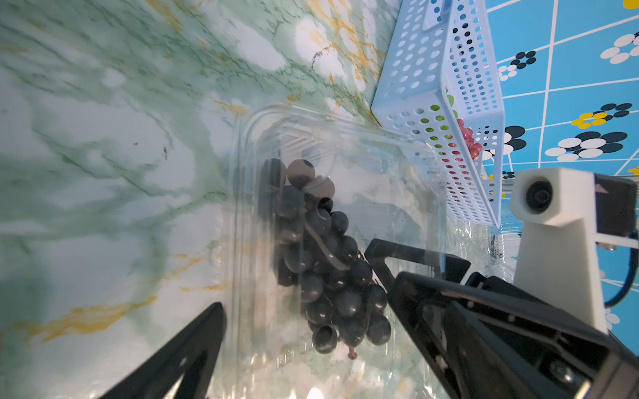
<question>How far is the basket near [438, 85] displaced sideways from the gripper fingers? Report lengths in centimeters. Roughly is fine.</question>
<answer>9 centimeters to the right.</answer>
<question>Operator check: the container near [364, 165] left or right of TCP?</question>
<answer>Right.</answer>
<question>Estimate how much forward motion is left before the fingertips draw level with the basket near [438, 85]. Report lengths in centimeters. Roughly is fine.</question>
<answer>15 centimeters.</answer>
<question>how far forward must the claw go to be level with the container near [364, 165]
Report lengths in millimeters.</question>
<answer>170 millimeters.</answer>
